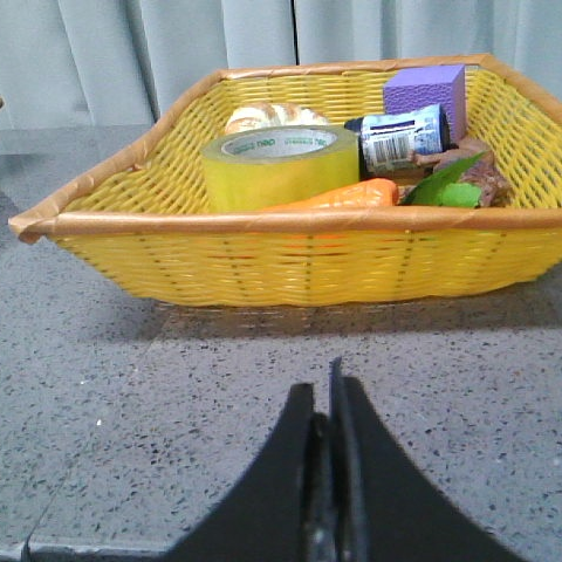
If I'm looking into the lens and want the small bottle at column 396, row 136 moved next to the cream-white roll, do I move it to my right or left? right
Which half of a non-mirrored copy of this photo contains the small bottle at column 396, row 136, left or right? right
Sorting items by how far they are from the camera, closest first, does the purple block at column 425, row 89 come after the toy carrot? yes
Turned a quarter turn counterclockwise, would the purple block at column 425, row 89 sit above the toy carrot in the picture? yes
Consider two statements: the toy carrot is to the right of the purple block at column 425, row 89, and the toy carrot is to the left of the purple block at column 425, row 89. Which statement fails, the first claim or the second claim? the first claim
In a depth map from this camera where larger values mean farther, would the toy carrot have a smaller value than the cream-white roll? yes
